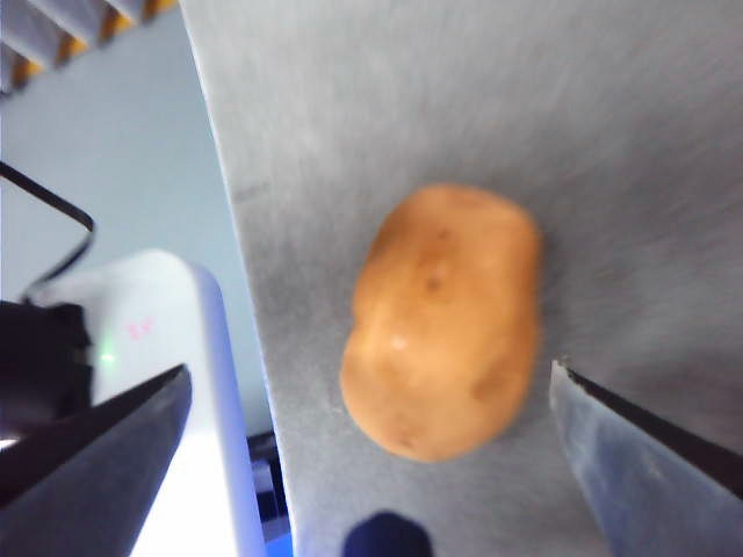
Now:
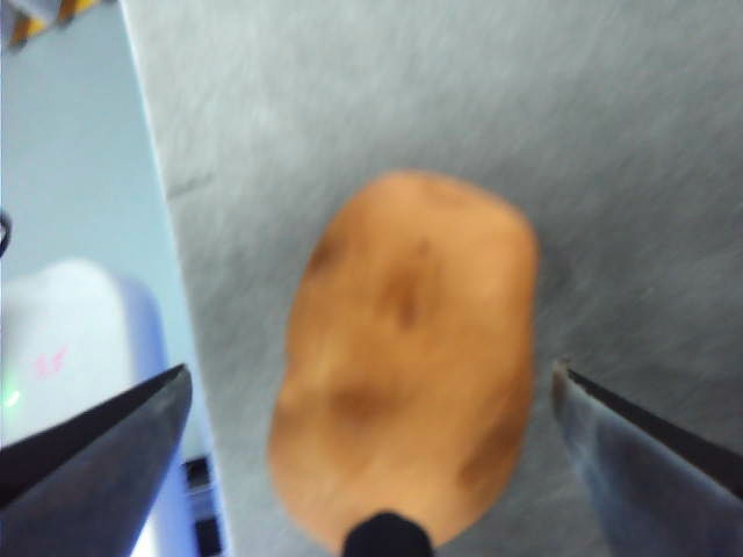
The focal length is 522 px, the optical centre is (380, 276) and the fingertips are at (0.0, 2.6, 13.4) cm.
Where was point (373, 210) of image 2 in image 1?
[412, 212]
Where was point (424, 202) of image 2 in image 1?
[449, 205]
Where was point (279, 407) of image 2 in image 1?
[345, 352]
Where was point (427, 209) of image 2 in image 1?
[451, 209]
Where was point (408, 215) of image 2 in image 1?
[436, 213]
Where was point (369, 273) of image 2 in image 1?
[407, 254]
